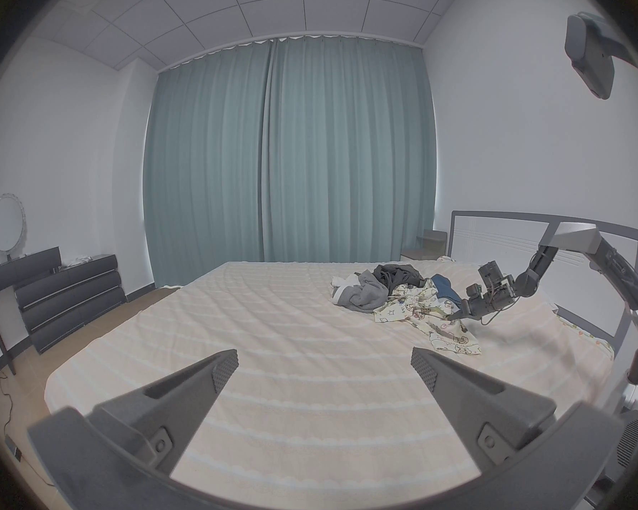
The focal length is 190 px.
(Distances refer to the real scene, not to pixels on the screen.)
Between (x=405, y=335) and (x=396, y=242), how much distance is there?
4.688ft

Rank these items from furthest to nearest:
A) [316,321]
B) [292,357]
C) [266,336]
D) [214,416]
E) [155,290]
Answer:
[155,290], [316,321], [266,336], [292,357], [214,416]

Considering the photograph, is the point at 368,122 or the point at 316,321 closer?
the point at 316,321

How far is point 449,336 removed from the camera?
1.562 ft

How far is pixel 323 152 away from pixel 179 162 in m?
1.571

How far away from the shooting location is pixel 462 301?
1.434ft

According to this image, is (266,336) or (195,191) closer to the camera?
(266,336)

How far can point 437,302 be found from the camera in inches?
22.82

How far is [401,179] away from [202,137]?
2.085m

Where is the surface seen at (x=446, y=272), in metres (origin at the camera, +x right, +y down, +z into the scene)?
(0.742, 0.100, 0.933)

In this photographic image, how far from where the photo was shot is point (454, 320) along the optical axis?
0.490 meters

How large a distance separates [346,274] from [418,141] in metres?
1.576

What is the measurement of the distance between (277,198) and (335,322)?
4.496ft

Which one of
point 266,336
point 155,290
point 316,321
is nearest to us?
point 266,336

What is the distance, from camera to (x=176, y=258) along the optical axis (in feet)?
6.088

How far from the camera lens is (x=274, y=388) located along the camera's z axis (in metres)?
0.346

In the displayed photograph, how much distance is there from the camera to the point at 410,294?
693 mm

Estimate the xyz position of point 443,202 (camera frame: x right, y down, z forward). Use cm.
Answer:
(121.3, -52.5, 155.9)

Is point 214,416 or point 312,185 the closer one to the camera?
point 214,416

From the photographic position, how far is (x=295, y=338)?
20.83 inches

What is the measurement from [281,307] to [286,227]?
111.2 centimetres

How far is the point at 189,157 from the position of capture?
159.7 cm

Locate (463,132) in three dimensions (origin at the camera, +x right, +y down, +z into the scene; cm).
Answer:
(121.1, -105.0, 112.8)
